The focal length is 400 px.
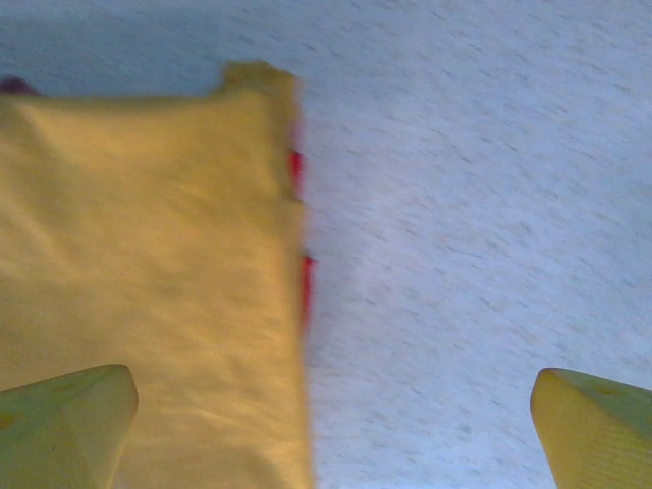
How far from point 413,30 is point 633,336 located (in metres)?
0.257

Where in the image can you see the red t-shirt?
(306, 285)

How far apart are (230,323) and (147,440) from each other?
63 millimetres

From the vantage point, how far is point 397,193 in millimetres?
269

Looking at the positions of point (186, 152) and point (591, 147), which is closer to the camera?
point (186, 152)

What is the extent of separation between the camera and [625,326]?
0.263 meters

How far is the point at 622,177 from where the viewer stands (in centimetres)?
26.9

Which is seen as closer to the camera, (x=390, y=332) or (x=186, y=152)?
(x=186, y=152)

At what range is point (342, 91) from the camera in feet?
0.896

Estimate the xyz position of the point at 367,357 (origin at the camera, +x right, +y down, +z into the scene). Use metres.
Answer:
(0.027, 0.075, 0.263)

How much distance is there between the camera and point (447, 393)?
0.262 meters

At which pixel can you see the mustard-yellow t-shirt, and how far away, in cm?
(153, 265), 17.4 cm

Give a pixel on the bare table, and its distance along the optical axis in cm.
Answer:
(479, 204), 26.8 cm

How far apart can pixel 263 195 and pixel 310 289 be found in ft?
0.377

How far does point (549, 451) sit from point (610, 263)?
0.759ft

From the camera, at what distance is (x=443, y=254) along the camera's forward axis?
26.7cm

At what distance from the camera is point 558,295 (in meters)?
0.265

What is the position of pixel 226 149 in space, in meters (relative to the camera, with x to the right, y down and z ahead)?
(-0.040, -0.038, 0.158)

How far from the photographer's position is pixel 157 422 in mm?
172

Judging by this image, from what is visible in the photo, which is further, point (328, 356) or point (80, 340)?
point (328, 356)
